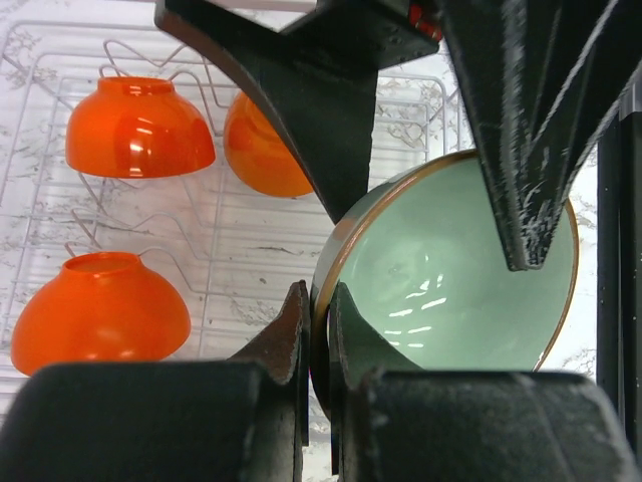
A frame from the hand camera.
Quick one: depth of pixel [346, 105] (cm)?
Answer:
18
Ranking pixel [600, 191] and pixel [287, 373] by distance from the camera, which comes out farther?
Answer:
pixel [600, 191]
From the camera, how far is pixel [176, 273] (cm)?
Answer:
37
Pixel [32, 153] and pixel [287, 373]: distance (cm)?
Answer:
44
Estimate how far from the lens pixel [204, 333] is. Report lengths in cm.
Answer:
36
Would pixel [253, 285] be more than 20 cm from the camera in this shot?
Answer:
yes
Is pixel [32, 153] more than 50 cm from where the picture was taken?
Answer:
no
